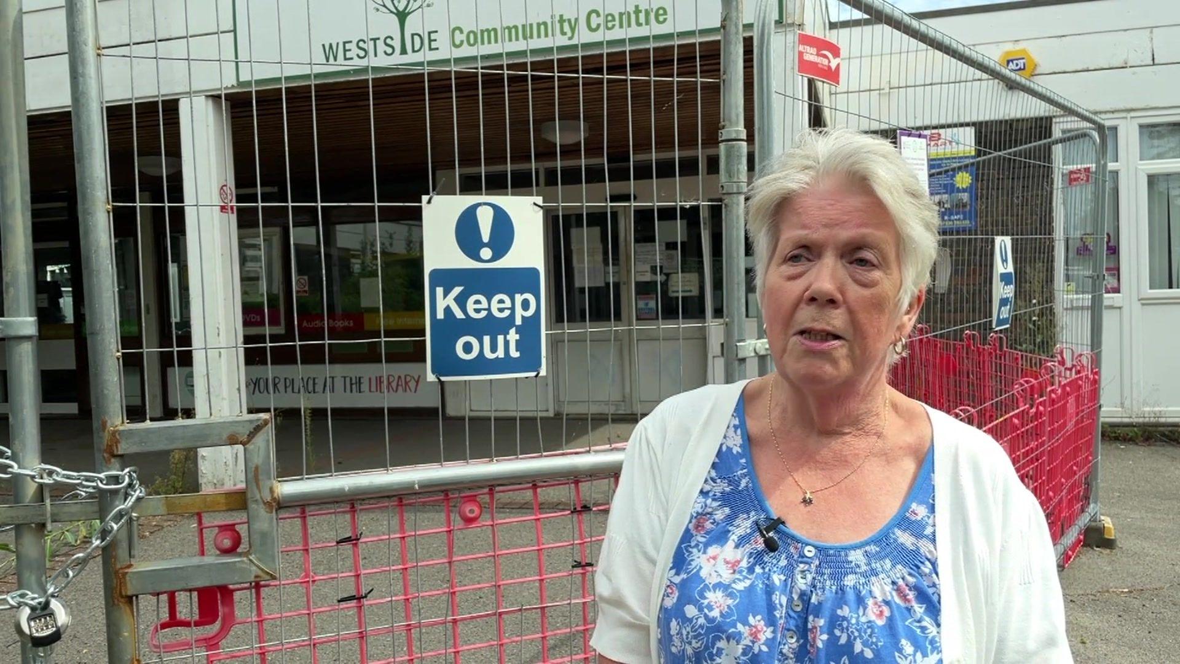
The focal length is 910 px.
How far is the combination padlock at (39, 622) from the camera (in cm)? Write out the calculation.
Endpoints: (15, 622), (70, 622)
Real size ≈ 12.8 cm
Size in the image = 70 - 15 = 55 px
Depth = focal length × real size / size in the image = 910 × 12.8 / 55 = 211.8 cm
